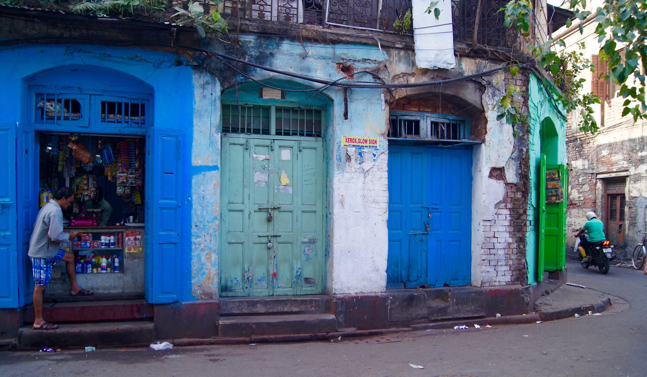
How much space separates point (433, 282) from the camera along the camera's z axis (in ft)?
21.5

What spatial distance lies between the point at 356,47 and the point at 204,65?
6.71 ft

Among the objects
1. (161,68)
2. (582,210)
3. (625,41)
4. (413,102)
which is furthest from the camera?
(582,210)

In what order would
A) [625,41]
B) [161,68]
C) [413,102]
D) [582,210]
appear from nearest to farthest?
[625,41] → [161,68] → [413,102] → [582,210]

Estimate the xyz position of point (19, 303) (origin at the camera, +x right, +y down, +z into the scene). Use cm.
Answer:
(-342, 129, 491)

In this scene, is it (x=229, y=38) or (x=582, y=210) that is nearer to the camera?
(x=229, y=38)

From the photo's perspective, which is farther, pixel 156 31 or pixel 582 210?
pixel 582 210

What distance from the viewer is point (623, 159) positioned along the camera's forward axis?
12.5 meters

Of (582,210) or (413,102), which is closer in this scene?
(413,102)

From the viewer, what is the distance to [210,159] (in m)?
5.40

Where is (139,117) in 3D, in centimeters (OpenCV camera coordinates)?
(-233, -90, 551)

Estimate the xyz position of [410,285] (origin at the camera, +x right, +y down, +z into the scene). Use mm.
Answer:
(1294, 1434, 6484)

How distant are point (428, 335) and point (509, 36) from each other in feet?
15.3

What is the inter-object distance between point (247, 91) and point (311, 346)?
3369 mm

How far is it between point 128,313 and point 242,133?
105 inches

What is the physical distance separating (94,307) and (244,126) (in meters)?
2.90

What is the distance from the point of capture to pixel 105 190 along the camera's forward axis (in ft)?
20.4

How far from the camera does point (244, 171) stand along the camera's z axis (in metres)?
5.80

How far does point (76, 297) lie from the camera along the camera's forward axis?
5465mm

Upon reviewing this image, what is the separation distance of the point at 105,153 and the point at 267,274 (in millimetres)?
2711

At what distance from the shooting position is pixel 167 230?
527cm

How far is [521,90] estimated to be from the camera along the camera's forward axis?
22.0 feet

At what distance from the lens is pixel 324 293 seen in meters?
6.09
